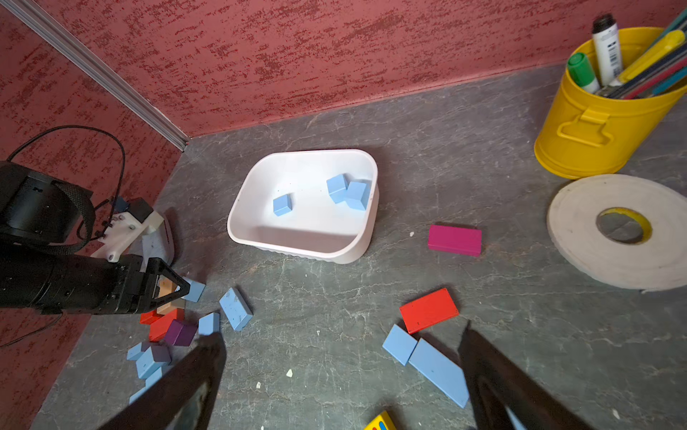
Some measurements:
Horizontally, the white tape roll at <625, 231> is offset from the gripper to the right.
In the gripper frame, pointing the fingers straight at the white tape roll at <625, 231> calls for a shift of 12.1in right and 1.8in down.
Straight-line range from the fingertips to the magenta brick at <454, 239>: 10.1in.
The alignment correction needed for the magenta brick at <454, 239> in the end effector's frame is 5.7in right and 3.1in down.
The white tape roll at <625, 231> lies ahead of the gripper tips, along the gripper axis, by 6.4in.
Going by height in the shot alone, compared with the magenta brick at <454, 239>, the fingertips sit lower.
